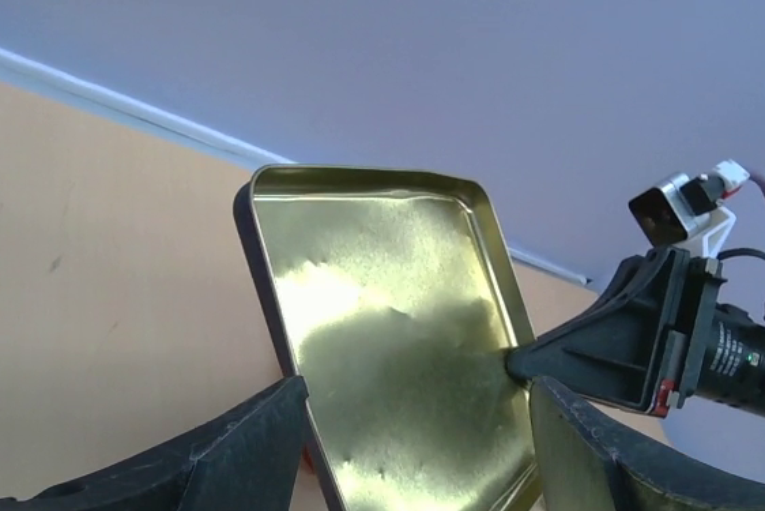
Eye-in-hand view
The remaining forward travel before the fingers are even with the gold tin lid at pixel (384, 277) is 9 cm.
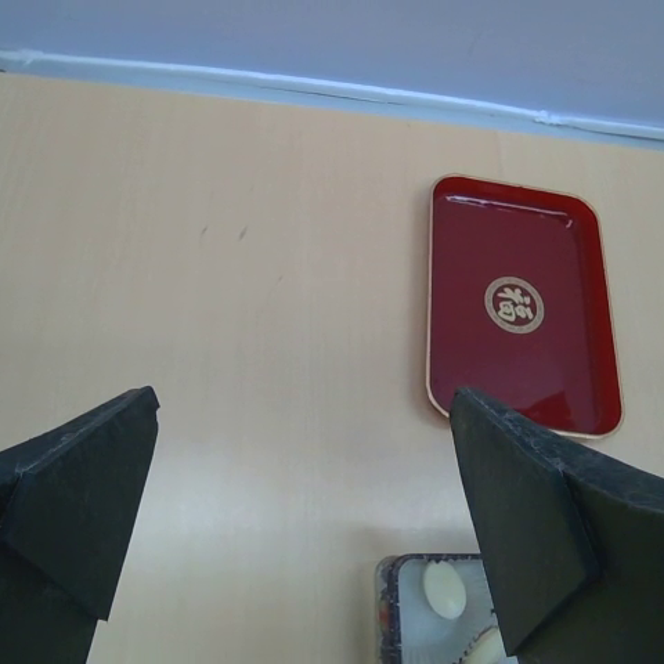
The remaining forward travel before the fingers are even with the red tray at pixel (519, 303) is 25 cm.
